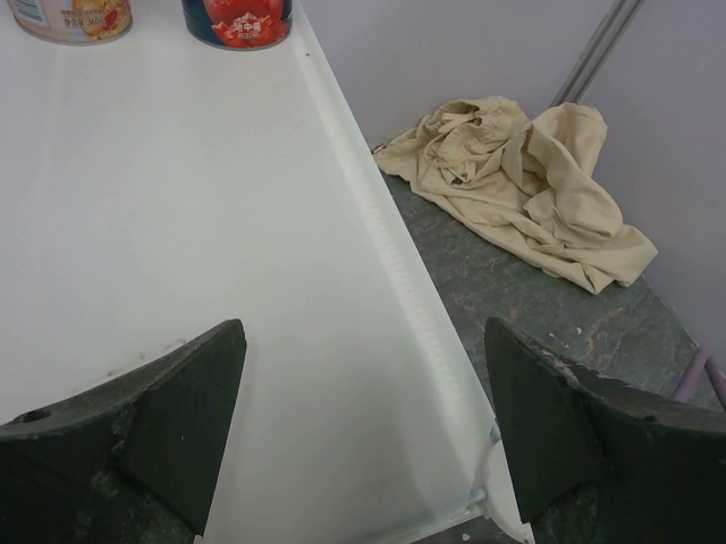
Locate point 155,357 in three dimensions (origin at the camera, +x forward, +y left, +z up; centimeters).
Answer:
(16.0, 7.8, -3.1)

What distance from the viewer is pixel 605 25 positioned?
28.27 inches

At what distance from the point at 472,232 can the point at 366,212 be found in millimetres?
491

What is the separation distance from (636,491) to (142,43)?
0.330 m

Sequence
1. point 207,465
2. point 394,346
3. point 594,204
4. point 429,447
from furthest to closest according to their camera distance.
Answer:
point 594,204, point 394,346, point 429,447, point 207,465

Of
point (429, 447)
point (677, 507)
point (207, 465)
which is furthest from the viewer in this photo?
point (429, 447)

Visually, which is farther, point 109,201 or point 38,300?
point 109,201

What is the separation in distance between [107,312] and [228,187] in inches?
3.19

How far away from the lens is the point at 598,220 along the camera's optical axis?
1.995ft

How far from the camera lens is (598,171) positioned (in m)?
0.810

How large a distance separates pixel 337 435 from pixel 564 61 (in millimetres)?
815

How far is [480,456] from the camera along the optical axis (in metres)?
0.157

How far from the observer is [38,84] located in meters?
0.234

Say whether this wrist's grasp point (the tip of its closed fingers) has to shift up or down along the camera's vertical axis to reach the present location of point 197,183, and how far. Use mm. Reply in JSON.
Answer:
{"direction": "up", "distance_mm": 62}

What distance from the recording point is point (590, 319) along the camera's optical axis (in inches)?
24.83

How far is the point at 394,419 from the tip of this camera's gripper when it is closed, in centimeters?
3.9

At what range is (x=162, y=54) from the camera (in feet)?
0.895

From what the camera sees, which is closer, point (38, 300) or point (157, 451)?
point (157, 451)

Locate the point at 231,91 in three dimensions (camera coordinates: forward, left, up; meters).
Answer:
(0.262, 0.082, 0.107)

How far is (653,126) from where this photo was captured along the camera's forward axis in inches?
27.75

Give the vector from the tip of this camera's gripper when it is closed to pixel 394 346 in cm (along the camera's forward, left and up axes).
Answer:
(2.9, -1.2, -1.1)

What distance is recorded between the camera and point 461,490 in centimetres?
15.1

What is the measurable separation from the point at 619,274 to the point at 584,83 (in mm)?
368

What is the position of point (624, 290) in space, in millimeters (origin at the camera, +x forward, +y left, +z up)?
(683, -395, -30)

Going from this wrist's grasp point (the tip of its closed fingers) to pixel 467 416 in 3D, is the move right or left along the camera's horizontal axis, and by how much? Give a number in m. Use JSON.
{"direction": "right", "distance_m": 0.039}

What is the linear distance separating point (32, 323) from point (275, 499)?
107mm
